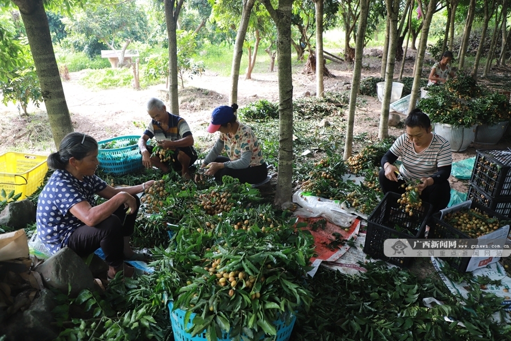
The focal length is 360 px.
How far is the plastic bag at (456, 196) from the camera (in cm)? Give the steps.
Edge pixels: (453, 189), (450, 207)
True size ~ 22.3 cm
Size in pixels = sqrt((453 - 450)**2 + (207 - 189)**2) = 18 px
Depth = focal length * true size / size in pixels = 360 * 22.3 / 18 = 446.0 cm
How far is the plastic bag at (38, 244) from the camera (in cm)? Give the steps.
Edge pixels: (32, 234), (48, 257)
True size ~ 22.2 cm
Size in pixels = sqrt((48 - 32)**2 + (257 - 234)**2) = 28 px
Depth = focal length * true size / size in pixels = 360 * 22.2 / 28 = 285.4 cm
